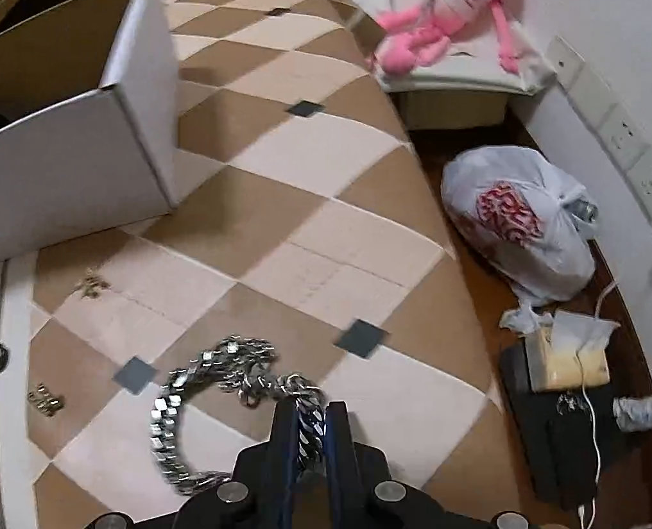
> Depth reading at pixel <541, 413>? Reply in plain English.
The range from the camera to pixel <541, 413> is 517 mm.
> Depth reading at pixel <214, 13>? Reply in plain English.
The range from the camera to pixel <214, 13> is 248 mm.
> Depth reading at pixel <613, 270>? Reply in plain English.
The range from the camera to pixel <613, 270> is 572 mm.
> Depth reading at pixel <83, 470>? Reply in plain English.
The range from the camera to pixel <83, 470> is 110 mm.
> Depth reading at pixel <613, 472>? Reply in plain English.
The range from the camera to pixel <613, 472> is 473 mm.
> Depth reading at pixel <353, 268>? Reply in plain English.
The range from the camera to pixel <353, 268> is 150 mm.
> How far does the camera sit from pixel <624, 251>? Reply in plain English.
The distance from the camera to pixel <624, 251> is 538 mm.
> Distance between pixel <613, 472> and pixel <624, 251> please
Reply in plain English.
The distance separating pixel <613, 472> and pixel <624, 251> is roughly 378 mm.
